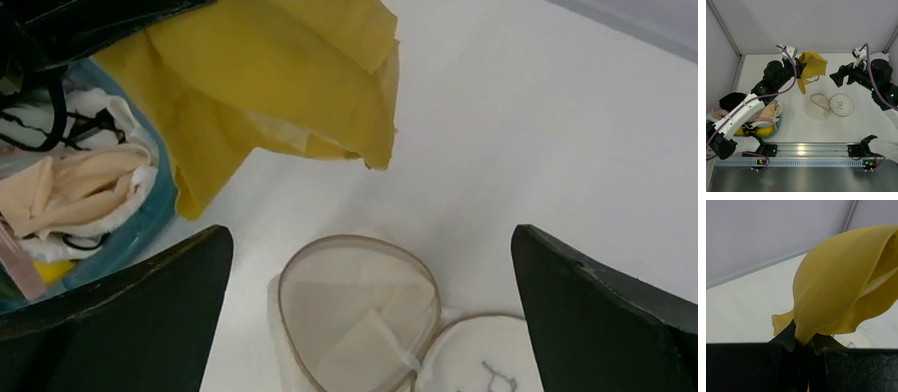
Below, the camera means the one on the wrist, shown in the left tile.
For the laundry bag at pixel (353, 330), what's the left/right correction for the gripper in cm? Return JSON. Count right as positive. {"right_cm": -2.5}
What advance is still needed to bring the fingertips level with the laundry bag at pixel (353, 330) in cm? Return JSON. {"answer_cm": 9.7}
